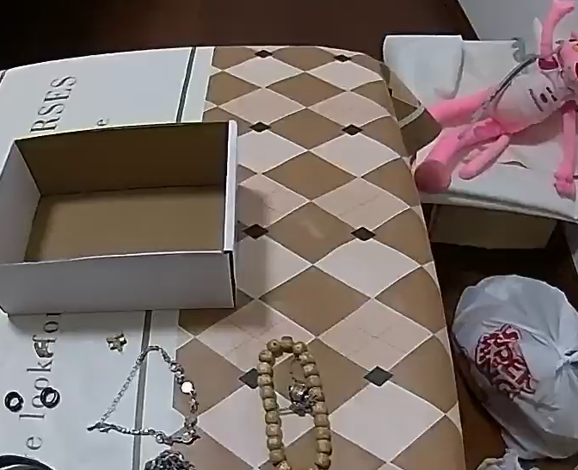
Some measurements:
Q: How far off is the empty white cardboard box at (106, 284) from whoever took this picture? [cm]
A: 33.2
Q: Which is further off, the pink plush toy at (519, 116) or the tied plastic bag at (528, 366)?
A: pink plush toy
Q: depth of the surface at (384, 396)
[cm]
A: 33.1
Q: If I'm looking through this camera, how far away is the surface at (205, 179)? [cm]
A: 42.7
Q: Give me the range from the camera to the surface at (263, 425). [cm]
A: 32.0
